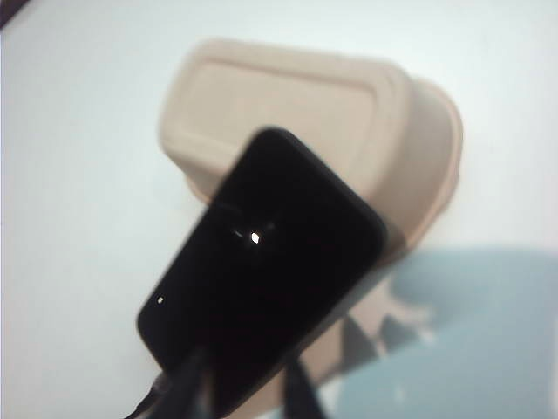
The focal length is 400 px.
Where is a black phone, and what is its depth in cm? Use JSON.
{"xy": [285, 239], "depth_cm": 18.8}
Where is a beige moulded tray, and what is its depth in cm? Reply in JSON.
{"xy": [382, 127], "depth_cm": 18.4}
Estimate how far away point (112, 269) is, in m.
0.31
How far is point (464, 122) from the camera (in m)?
0.22
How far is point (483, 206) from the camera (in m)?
0.20
